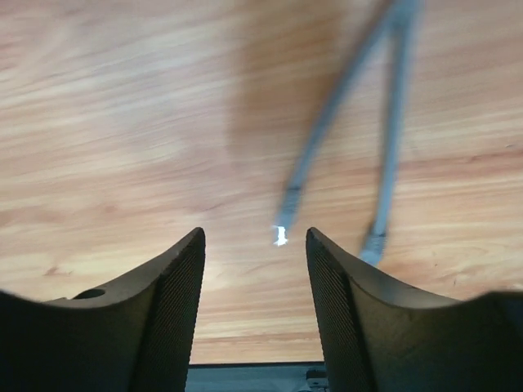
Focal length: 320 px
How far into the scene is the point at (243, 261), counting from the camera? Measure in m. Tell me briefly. Close to 0.230m.
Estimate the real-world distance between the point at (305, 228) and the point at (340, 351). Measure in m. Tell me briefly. About 0.113m.
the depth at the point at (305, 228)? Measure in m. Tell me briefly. Maybe 0.200m.
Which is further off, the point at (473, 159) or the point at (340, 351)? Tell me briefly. The point at (473, 159) is the farther one.
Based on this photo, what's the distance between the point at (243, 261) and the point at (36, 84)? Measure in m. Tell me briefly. It comes to 0.161m.
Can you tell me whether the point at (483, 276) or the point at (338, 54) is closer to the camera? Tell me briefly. It looks like the point at (338, 54) is nearer.
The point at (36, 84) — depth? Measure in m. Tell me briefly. Close to 0.147m.
